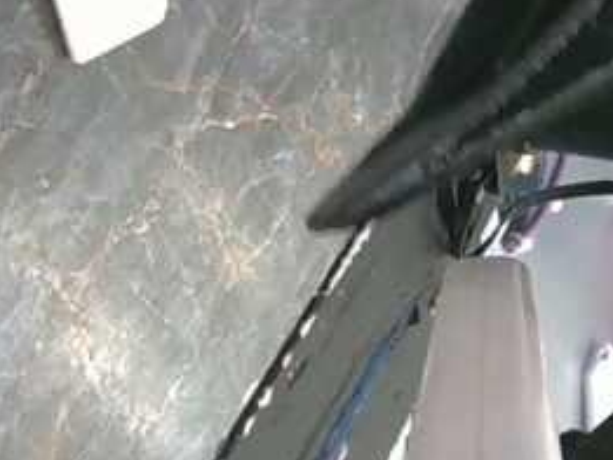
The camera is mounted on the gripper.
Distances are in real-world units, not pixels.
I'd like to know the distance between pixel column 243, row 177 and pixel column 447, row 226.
Around 0.176 m
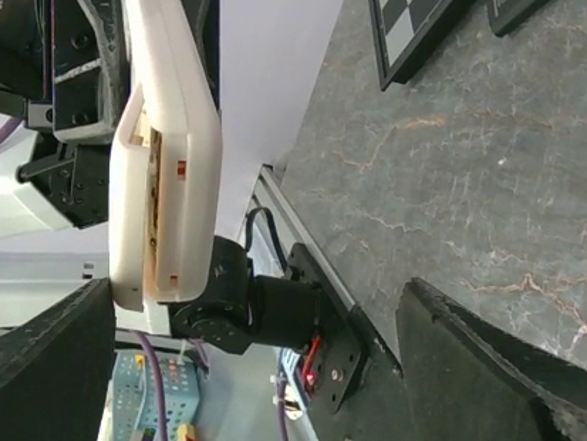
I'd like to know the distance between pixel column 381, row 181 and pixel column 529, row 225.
Around 0.184 m
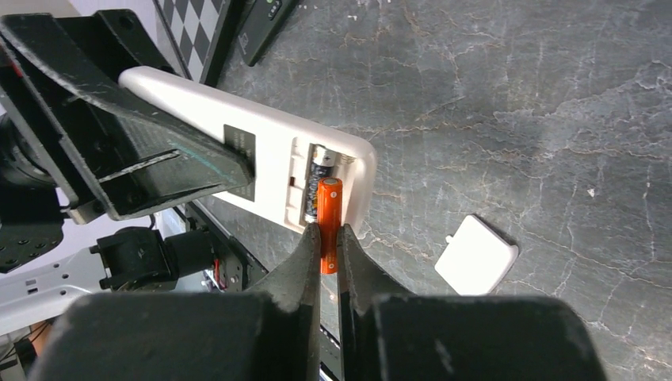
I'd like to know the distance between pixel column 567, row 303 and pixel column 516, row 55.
Around 0.133 m
